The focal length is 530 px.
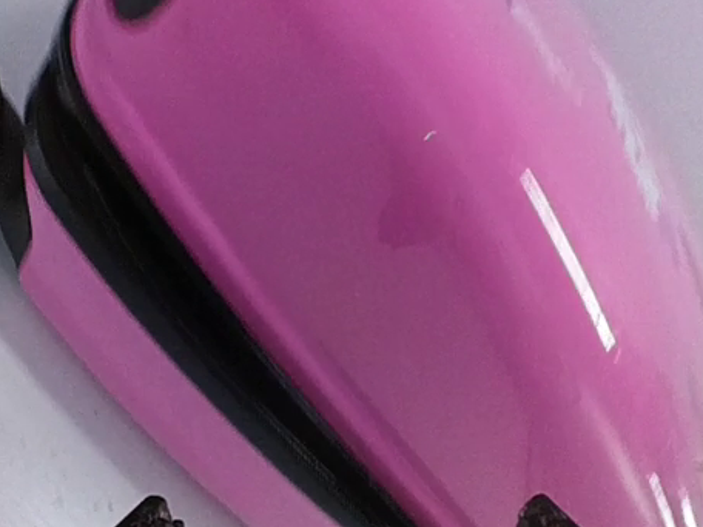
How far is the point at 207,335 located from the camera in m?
0.154

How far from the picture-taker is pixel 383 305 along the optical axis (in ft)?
0.463

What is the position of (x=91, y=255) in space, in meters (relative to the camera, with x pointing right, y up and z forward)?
(-0.078, 0.002, 0.145)

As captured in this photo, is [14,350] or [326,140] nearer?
[326,140]

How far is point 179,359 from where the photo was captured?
15.6cm

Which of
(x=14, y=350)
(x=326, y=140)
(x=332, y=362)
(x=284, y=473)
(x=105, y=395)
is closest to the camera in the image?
(x=326, y=140)

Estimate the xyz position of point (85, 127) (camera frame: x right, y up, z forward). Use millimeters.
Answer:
(-79, 40, 139)

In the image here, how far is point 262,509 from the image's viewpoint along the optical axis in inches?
7.54

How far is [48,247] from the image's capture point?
0.524ft

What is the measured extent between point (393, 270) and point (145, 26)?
0.093 m

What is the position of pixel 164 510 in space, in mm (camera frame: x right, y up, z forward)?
(-36, -48, 91)

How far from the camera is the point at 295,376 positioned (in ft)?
0.506

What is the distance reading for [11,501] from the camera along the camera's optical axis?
0.561 feet

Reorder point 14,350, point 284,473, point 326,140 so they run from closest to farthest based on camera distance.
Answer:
point 326,140 → point 284,473 → point 14,350

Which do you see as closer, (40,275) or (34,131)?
(34,131)

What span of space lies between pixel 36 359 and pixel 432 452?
17.2 cm

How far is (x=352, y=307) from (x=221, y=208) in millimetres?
44

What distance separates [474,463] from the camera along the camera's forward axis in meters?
0.155

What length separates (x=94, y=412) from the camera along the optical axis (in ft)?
0.706

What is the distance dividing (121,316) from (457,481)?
0.121 m

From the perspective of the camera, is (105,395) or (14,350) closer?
(14,350)

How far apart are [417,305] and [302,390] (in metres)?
0.045

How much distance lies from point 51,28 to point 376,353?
0.917 ft
